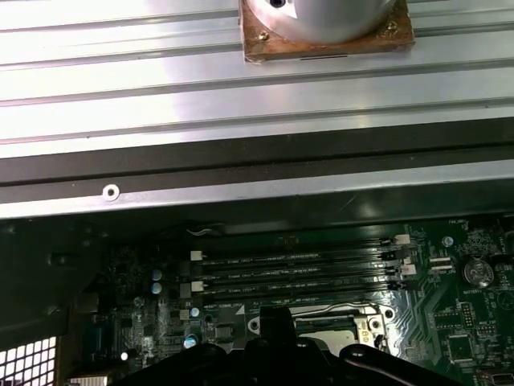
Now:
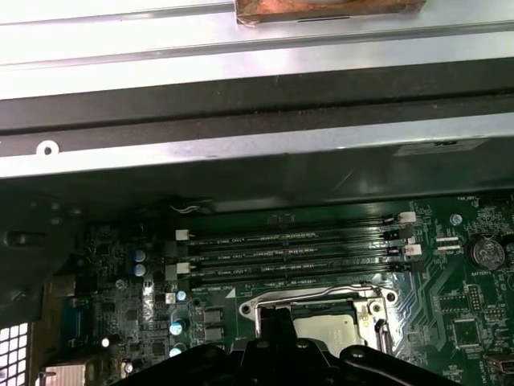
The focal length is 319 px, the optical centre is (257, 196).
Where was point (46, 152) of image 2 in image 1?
[110, 193]
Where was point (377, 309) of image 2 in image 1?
[376, 325]
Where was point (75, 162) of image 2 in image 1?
[132, 201]
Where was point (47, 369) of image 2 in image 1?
[72, 380]
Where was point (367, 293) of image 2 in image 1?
[366, 310]
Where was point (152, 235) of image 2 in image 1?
[167, 255]
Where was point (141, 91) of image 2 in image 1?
[184, 146]
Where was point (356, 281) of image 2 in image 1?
[357, 299]
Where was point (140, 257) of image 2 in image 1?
[157, 276]
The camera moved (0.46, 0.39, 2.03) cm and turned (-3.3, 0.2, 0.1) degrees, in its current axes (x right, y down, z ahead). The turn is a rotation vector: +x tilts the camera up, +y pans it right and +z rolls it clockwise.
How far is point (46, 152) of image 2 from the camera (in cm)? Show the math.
Match in image 1: (110, 193)
Lens distortion: small
With the camera's turn undone = (110, 193) rotated by (3.3, -0.2, -0.1) degrees = (108, 175)
Parallax in x = 108 − 46 = 62 px
Pixels from centre = 108 − 257 = -149 px
Depth = (focal length × move right − pixels from centre × move ahead) ÷ parallax = (319 × 0.46 − (-149) × 2.03) ÷ 62 = (146.74 − (-302.47)) ÷ 62 = 449.21 ÷ 62 = 7.2 cm
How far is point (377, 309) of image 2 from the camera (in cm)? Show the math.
Match in image 1: (376, 325)
Lens distortion: small
With the camera's turn undone = (376, 325) rotated by (3.3, -0.2, -0.1) degrees = (372, 304)
Parallax in x = 372 − 377 = -5 px, too small to triangulate
Estimated depth ≈ 19.9 cm
